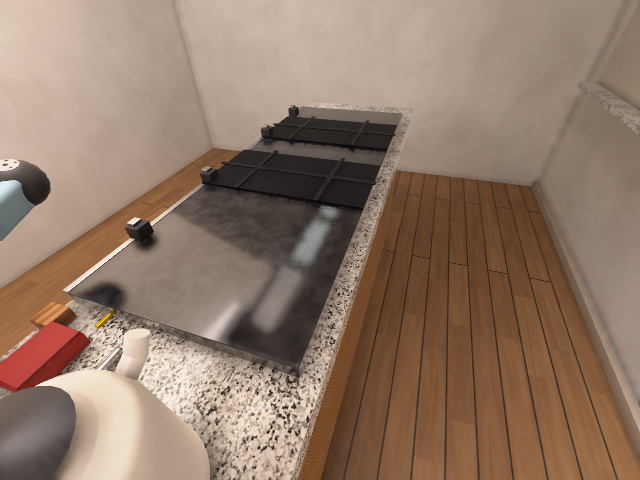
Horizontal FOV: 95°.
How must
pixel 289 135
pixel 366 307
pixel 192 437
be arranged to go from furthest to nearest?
pixel 366 307, pixel 289 135, pixel 192 437

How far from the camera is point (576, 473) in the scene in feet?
3.649

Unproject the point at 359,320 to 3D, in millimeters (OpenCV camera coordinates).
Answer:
(185, 377, 1385)

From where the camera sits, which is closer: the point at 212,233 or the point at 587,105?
the point at 212,233

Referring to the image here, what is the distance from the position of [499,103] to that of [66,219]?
3.507m

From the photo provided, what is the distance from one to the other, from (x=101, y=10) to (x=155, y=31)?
49.0 centimetres

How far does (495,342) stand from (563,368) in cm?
29.5

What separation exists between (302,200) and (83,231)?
7.684 feet

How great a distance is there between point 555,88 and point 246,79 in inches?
105.06

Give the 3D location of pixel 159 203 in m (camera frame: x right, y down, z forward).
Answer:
(-1.456, -0.331, 2.682)

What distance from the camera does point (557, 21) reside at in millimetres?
2017

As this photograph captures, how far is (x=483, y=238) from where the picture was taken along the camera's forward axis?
2.172 m

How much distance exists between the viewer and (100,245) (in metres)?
2.243

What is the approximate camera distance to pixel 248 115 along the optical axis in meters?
3.213

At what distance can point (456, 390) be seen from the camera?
135.5 centimetres

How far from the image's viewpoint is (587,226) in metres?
1.821

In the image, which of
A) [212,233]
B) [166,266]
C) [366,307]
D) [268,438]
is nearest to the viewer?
[268,438]

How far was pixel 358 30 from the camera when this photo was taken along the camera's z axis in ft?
7.929

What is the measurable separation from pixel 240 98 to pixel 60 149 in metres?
1.666

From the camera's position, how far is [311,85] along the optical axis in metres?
2.804

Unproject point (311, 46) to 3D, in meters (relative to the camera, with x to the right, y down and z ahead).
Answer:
(-0.075, -1.702, 2.601)

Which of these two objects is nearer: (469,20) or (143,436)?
(143,436)

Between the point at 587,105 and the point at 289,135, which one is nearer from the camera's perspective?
the point at 289,135
